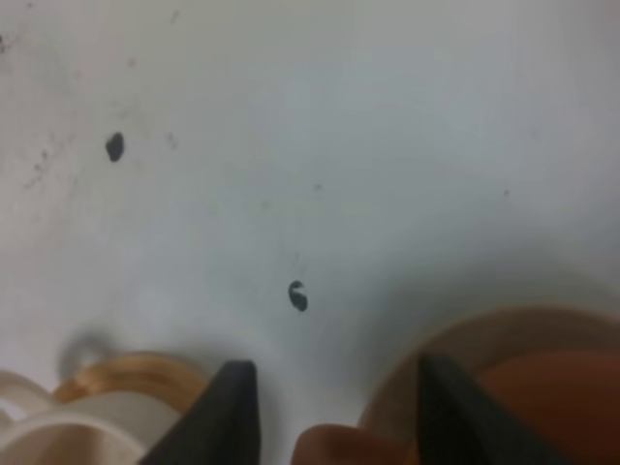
The camera is separated from the spot at pixel (132,40) by 0.20 m.
Looking through the camera, the spot at pixel (201,260) is about 0.19 m away.
Judging by eye, the spot at pixel (232,349) is 0.18 m from the camera.
The camera depth at the spot at pixel (33,373) is 0.19 m.
